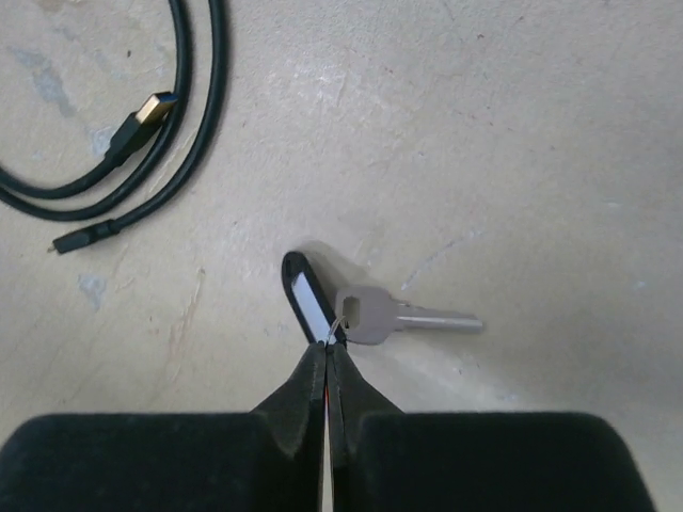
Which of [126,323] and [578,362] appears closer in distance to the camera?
[578,362]

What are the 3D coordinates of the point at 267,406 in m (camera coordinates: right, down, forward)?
(-0.015, 0.030, 0.092)

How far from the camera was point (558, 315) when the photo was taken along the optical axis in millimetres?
160

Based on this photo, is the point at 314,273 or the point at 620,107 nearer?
the point at 620,107

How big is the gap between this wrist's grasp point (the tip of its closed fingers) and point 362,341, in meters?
0.033

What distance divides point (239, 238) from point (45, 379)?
144 mm

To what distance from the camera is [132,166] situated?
0.632ft

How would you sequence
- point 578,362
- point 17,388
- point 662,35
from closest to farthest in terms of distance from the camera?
point 662,35
point 578,362
point 17,388

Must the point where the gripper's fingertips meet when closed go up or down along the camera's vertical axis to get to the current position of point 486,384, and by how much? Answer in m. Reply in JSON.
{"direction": "down", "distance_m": 0.020}

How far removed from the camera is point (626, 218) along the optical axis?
14.9 centimetres

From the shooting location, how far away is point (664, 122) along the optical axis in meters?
0.141

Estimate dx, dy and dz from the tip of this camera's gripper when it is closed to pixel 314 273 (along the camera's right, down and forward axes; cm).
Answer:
(-0.6, -2.1, 3.0)

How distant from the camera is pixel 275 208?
181mm

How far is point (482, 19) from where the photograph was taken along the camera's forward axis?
0.148 m

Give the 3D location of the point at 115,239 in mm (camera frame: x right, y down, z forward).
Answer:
(-102, -7, 206)

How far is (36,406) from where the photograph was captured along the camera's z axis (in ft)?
0.802

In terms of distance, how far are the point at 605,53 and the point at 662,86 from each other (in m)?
0.019

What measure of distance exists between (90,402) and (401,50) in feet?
0.725

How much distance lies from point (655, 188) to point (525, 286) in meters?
0.049

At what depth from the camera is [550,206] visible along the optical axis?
15.4cm

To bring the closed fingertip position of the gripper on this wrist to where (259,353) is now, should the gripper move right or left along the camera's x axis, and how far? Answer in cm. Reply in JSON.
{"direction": "left", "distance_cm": 3.0}

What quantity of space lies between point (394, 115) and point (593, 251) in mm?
81

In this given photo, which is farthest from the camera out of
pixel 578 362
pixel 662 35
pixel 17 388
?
pixel 17 388

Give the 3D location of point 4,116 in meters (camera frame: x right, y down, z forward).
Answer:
(-0.155, -0.064, 0.209)

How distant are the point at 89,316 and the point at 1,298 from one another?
0.057 m

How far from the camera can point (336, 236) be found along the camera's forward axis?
0.580 ft
